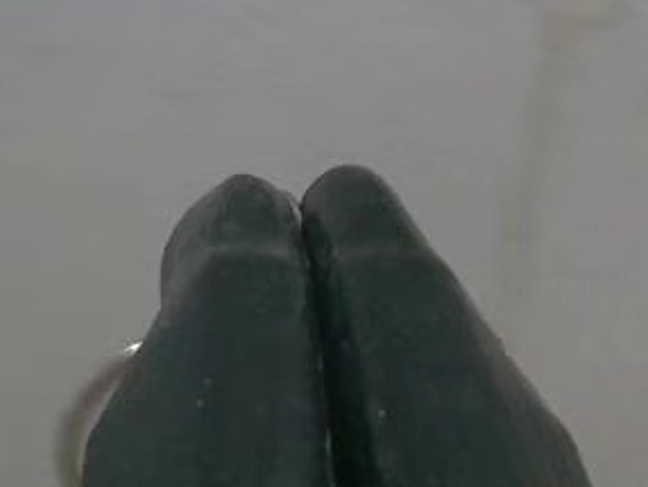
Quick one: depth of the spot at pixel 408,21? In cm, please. That's 39.7cm.
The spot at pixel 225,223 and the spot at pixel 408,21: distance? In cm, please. 33.2cm or so.
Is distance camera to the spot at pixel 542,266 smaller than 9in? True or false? false
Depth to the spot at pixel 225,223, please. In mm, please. Depth: 81mm.
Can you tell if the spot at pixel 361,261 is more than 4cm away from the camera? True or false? true
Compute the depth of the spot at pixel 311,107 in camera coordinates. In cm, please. Its depth is about 42.8cm.
